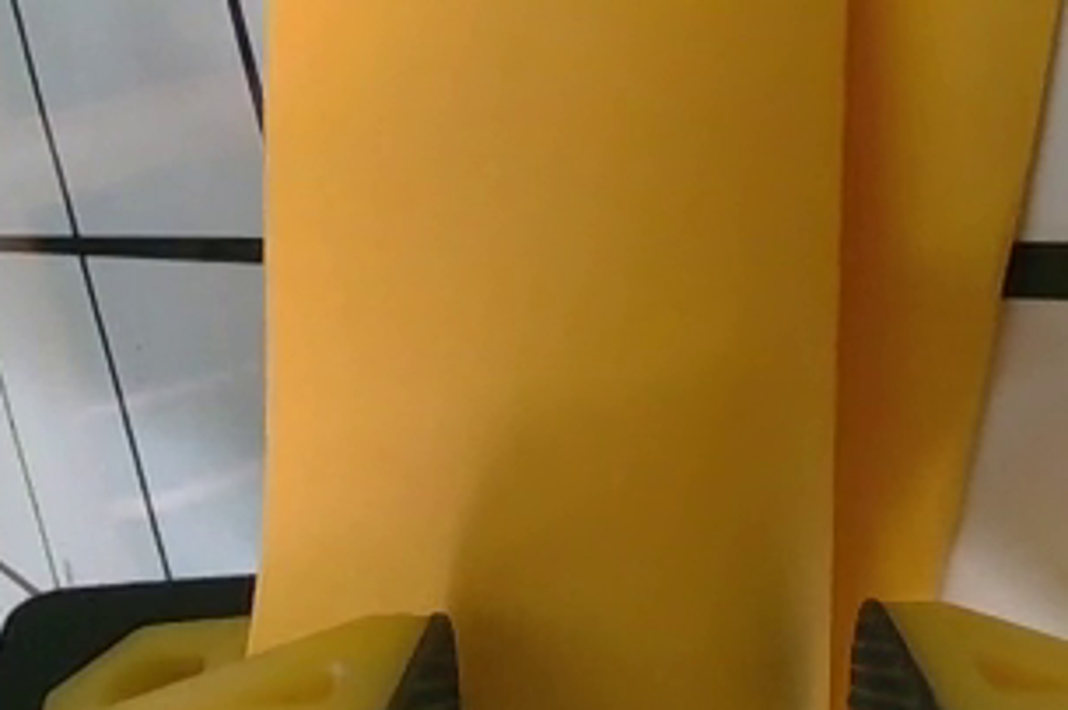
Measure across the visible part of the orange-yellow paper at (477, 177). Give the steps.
Real span: about 4.2 cm
Edge pixels: (269, 173), (840, 185)
Span in pixels = sqrt((840 - 269)^2 + (185 - 173)^2) = 571 px
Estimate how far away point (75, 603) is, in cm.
14.8
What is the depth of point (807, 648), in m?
0.105
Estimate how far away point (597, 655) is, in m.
0.104
